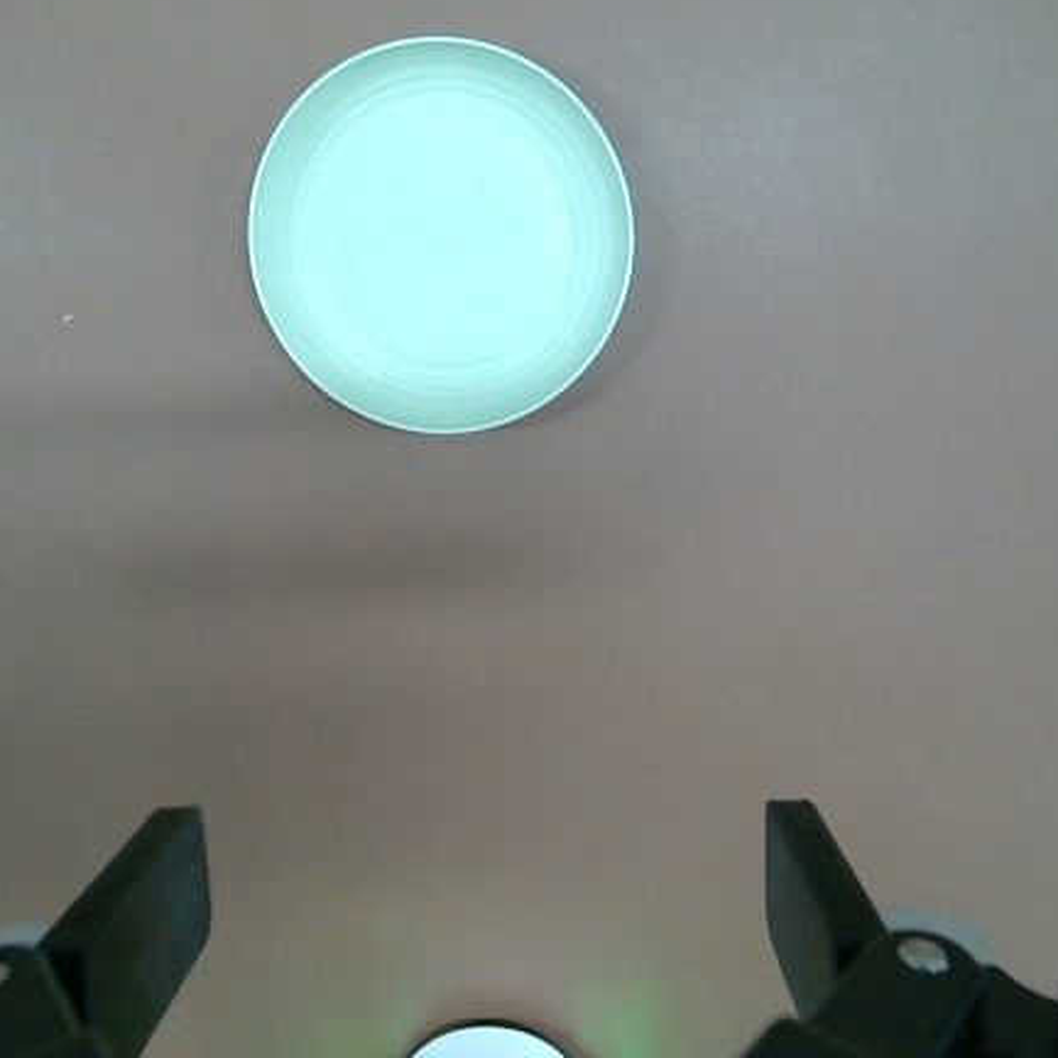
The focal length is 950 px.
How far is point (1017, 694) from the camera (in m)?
0.627
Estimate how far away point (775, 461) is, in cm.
59.6
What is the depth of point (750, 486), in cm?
60.0
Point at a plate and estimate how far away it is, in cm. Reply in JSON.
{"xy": [442, 236], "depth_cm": 56.7}
